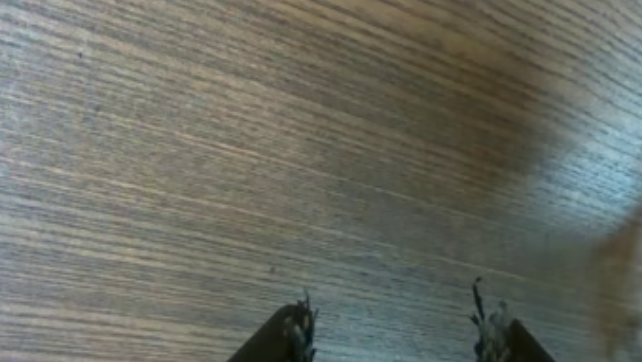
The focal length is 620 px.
Input: please estimate depth for the spot at pixel x=67, y=313
Output: 15.8 centimeters
Input: The spot at pixel x=266, y=275 is how far from the camera?
Output: 16.7 centimeters
Input: distance from the spot at pixel x=296, y=114 to the spot at pixel x=216, y=198?
Output: 2.8 centimeters
Input: Please tell me the depth of the spot at pixel x=216, y=198 as seen from the camera.
Output: 15.5 centimeters
Input: Let me know the depth of the spot at pixel x=385, y=107.
Output: 15.5 centimeters
Input: Give me the depth of the spot at pixel x=445, y=194.
Output: 17.0 centimeters
Input: Estimate how far from the lens the spot at pixel x=296, y=114 is.
Output: 15.0 centimeters
